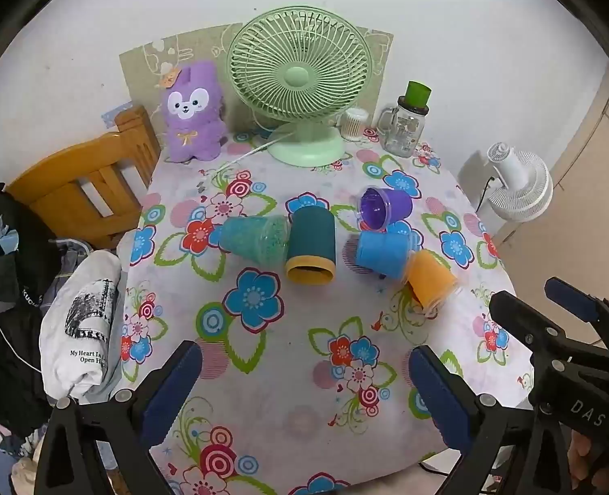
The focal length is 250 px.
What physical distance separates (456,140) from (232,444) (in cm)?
97.4

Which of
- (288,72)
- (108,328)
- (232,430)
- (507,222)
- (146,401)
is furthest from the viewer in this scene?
(507,222)

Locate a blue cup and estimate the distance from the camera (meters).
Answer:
[384, 252], 0.328 meters

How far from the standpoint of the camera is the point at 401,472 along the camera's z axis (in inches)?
8.25

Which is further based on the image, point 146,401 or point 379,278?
point 379,278

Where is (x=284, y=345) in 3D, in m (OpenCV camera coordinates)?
(-0.026, 0.127, 0.306)

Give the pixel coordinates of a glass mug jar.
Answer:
[405,125]

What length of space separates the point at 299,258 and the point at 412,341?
0.20 metres

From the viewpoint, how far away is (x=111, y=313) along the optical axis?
1.391ft

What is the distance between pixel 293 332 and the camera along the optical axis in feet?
1.04

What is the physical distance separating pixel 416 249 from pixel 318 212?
0.18m

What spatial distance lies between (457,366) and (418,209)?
299mm

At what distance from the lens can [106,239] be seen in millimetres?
679

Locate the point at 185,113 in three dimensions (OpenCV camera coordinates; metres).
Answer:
(-0.237, -0.275, 0.408)

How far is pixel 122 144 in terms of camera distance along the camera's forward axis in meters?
0.44

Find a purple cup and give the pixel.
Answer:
[384, 208]

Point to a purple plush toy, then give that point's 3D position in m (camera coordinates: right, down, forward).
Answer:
[194, 110], at (-0.217, -0.278, 0.409)

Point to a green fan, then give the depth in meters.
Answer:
(299, 86), 0.310 meters

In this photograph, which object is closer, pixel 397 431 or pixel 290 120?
pixel 397 431

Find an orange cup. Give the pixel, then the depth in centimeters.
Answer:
(431, 283), 30.9 centimeters

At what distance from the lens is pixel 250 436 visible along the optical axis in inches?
9.31

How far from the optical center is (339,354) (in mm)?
303

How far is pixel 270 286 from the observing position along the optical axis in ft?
1.15
